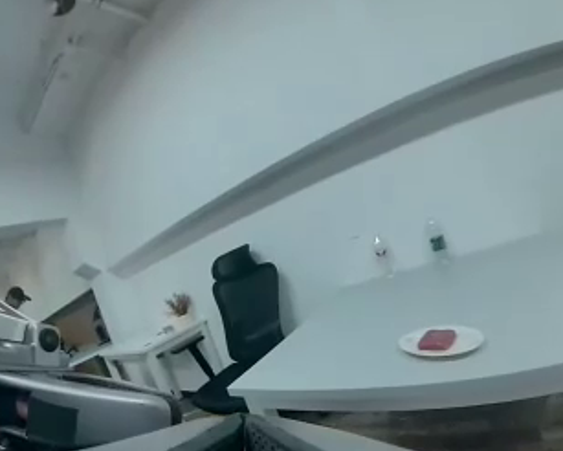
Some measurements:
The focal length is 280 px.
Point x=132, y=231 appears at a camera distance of 208 cm.
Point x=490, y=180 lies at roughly 112 cm from the camera.
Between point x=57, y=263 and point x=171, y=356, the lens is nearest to point x=171, y=356.
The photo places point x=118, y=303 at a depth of 237 cm.
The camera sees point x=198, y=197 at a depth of 171 cm.
